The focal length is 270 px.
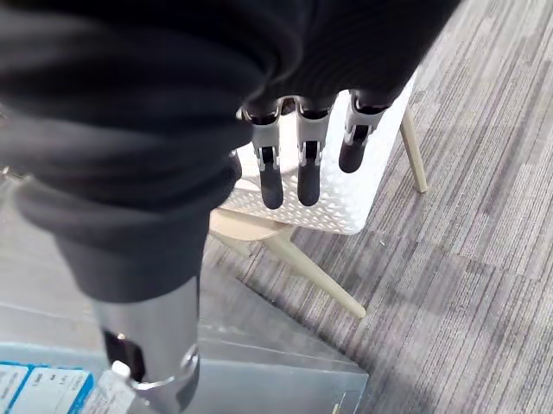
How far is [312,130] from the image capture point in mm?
132

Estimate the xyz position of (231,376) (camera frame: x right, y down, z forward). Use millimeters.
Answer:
(-35, 169, 295)

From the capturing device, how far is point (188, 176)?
55mm

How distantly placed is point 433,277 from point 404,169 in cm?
30.7

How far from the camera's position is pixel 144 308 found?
0.212ft

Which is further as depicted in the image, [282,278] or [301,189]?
[282,278]

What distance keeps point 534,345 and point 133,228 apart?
704 mm

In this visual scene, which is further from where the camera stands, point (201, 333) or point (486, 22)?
point (486, 22)

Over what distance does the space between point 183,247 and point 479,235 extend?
73.0cm

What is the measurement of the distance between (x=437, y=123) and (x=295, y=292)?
2.032 feet

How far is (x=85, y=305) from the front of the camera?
0.257 meters

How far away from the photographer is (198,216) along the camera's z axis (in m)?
0.060

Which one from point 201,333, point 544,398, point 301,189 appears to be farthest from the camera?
point 544,398

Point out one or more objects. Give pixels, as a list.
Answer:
- perforated wall [371, 189]

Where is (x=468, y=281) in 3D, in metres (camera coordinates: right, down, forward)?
(0.430, 0.129, 0.574)

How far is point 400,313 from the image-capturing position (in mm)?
610

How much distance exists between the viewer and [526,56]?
0.723m

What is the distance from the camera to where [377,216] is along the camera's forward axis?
2.415 feet
